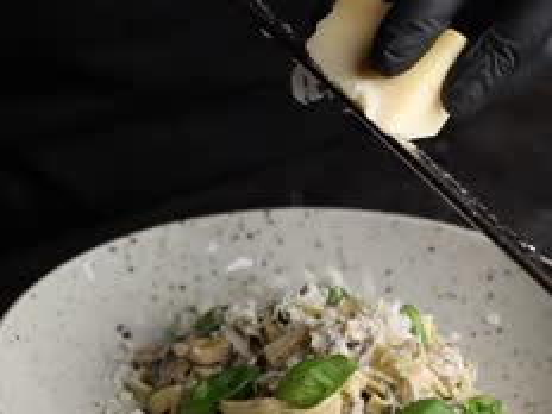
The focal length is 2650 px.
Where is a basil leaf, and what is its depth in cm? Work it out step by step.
Location: (315, 379)
Opposite edges: (279, 398), (355, 362)
Span in the image = sqrt((355 - 279)**2 + (398 - 362)**2) = 84 px
Real span ~ 3.5 cm
Distance from the camera = focal length * real span / span in the image = 2650 * 3.5 / 84 = 110.4 cm
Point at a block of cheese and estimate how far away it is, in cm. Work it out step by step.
Location: (379, 91)
Opposite edges: (324, 17), (443, 122)
Span in the image = sqrt((443 - 324)**2 + (122 - 17)**2) = 159 px
Real span ~ 6.9 cm
Distance from the camera = focal length * real span / span in the image = 2650 * 6.9 / 159 = 115.0 cm
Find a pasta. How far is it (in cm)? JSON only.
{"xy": [322, 412], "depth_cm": 111.7}
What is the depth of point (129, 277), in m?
1.263
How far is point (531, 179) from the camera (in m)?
1.490
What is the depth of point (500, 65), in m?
1.158
